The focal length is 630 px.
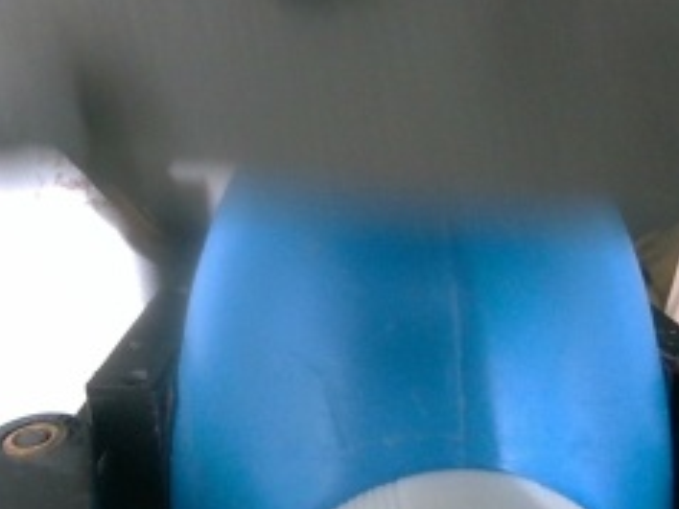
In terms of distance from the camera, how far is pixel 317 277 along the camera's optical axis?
0.07 metres

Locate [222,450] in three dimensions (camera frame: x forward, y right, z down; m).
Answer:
(0.069, -0.013, 0.022)

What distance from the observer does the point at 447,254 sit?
72mm

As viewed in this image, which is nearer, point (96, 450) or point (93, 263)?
point (96, 450)

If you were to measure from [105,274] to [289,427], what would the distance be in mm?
268

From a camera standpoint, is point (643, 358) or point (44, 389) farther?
point (44, 389)

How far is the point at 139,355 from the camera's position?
0.08 metres

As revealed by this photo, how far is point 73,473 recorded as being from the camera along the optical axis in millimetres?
63

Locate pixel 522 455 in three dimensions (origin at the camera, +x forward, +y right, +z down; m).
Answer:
(0.064, 0.019, 0.021)

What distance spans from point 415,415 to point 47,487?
0.04 meters

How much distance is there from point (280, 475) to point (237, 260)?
2.6 cm

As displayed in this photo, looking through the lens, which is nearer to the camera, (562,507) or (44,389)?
(562,507)

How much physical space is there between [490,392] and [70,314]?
288mm

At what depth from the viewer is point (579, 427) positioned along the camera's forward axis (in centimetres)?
6.7

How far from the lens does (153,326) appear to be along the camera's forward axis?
0.09 meters

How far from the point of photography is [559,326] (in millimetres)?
71

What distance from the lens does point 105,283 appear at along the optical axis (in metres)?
0.31

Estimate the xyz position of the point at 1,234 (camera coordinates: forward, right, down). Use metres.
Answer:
(0.306, -0.167, -0.010)

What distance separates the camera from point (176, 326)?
0.286ft

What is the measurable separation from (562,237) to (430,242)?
16 millimetres
